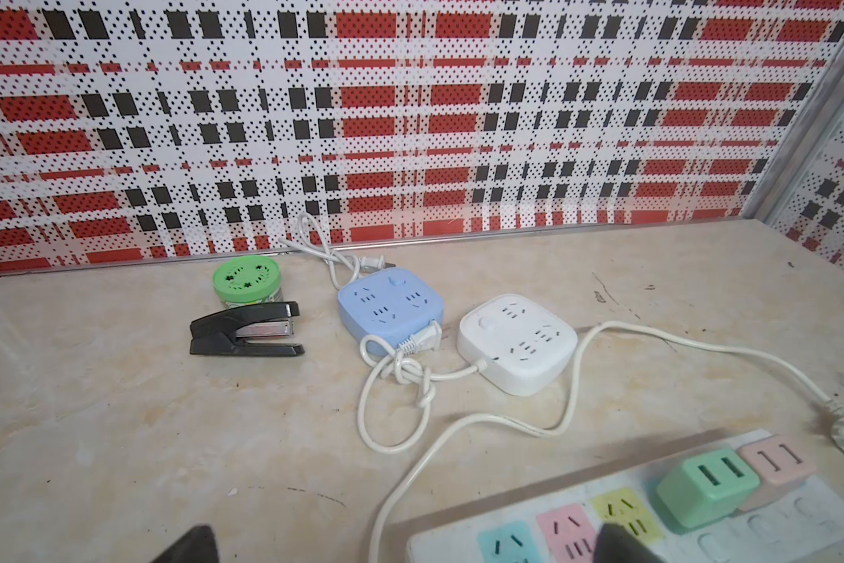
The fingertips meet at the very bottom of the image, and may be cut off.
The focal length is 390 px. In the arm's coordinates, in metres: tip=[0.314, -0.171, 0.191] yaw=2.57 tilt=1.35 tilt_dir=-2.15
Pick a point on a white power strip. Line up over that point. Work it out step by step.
White power strip: at (774, 549)
Going straight down, the gripper lands: below the image
Offset right in the image ≈ 0.240 m
Offset up in the image ≈ 0.063 m
Image right, in the arm's axes = (cos(yaw), sin(yaw)) = (cos(2.57), sin(2.57)) = (-0.841, 0.541)
Image up, in the arm's axes = (-sin(yaw), cos(yaw)) = (-0.541, -0.841)
Move = offset right × image right + offset up × image up = 0.240 × (-0.841, 0.541) + 0.063 × (-0.541, -0.841) = (-0.236, 0.077) m
Goal = tip + move = (0.314, -0.171) + (-0.236, 0.077) = (0.078, -0.094) m
Distance to move = √((-0.236)² + 0.077²) = 0.248 m
Lined up to begin with (within 0.02 m)? 0.248 ≥ 0.02, so no
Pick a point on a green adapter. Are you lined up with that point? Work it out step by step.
Green adapter: at (708, 483)
Going straight down, the gripper lands: below the image
Offset right in the image ≈ 0.182 m
Offset up in the image ≈ 0.079 m
Image right, in the arm's axes = (cos(yaw), sin(yaw)) = (cos(2.57), sin(2.57)) = (-0.841, 0.541)
Image up, in the arm's axes = (-sin(yaw), cos(yaw)) = (-0.541, -0.841)
Move = offset right × image right + offset up × image up = 0.182 × (-0.841, 0.541) + 0.079 × (-0.541, -0.841) = (-0.196, 0.032) m
Goal = tip + move = (0.314, -0.171) + (-0.196, 0.032) = (0.118, -0.139) m
Distance to move = √((-0.196)² + 0.032²) = 0.199 m
Lined up (within 0.02 m)? 0.199 ≥ 0.02, so no
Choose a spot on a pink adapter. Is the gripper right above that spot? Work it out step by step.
Pink adapter: at (776, 463)
Going straight down, the gripper lands: below the image
Offset right in the image ≈ 0.231 m
Offset up in the image ≈ 0.090 m
Image right, in the arm's axes = (cos(yaw), sin(yaw)) = (cos(2.57), sin(2.57)) = (-0.841, 0.541)
Image up, in the arm's axes = (-sin(yaw), cos(yaw)) = (-0.541, -0.841)
Move = offset right × image right + offset up × image up = 0.231 × (-0.841, 0.541) + 0.090 × (-0.541, -0.841) = (-0.243, 0.049) m
Goal = tip + move = (0.314, -0.171) + (-0.243, 0.049) = (0.071, -0.122) m
Distance to move = √((-0.243)² + 0.049²) = 0.248 m
Lined up (within 0.02 m)? 0.248 ≥ 0.02, so no
